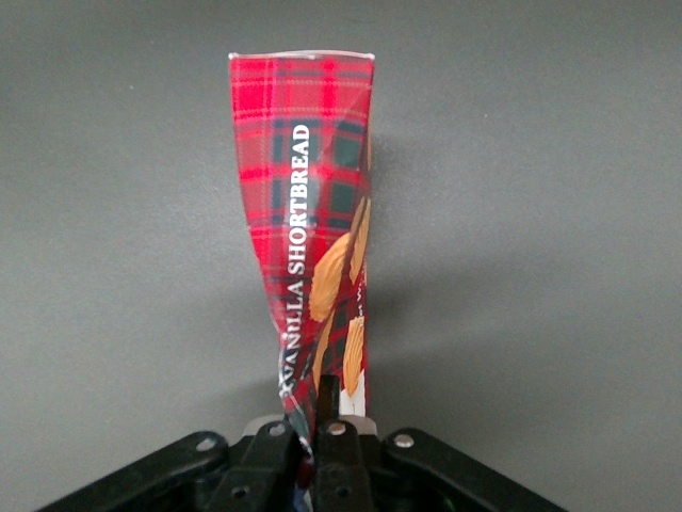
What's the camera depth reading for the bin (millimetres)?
Bin not found
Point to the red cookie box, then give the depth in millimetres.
(x=312, y=245), 106 mm
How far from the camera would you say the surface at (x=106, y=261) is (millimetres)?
227 mm
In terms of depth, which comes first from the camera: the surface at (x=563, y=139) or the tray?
Not found
